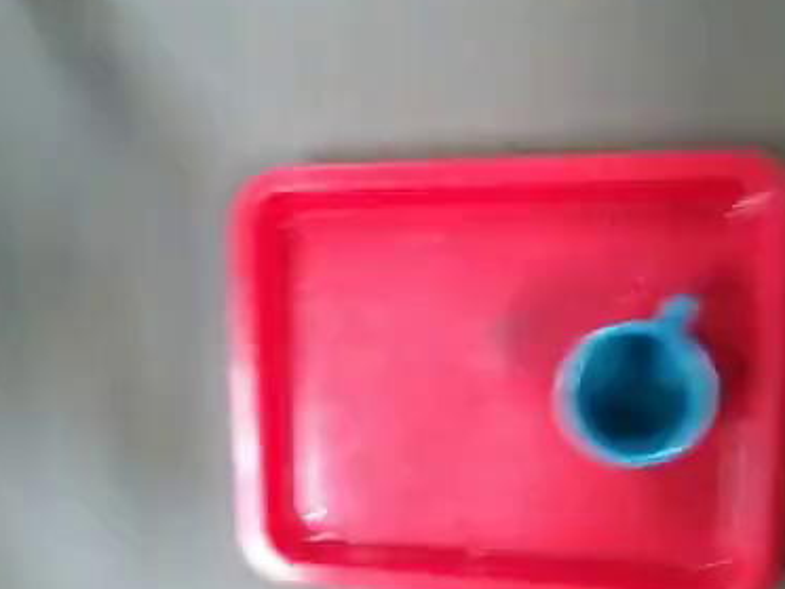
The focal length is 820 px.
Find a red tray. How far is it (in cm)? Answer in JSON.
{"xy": [412, 296], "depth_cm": 51.8}
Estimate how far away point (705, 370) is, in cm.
42.0
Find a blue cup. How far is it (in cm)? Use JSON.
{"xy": [638, 385], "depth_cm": 48.6}
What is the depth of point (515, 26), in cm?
47.9
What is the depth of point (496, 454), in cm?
52.1
